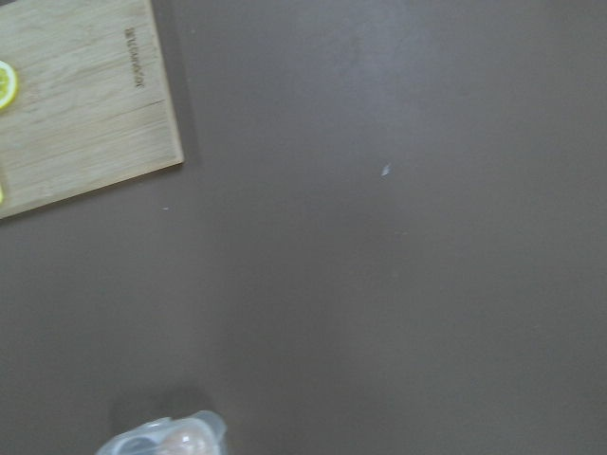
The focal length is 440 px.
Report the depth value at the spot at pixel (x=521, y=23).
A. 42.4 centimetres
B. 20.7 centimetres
A
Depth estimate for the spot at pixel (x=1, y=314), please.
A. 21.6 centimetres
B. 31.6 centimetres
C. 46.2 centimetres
C
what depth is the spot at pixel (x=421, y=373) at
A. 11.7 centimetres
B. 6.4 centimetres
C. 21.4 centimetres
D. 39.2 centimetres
D
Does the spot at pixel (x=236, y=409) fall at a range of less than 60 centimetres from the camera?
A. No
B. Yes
B
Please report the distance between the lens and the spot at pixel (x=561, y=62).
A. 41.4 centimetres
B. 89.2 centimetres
A
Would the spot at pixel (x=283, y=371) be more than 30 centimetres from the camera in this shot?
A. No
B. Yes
B
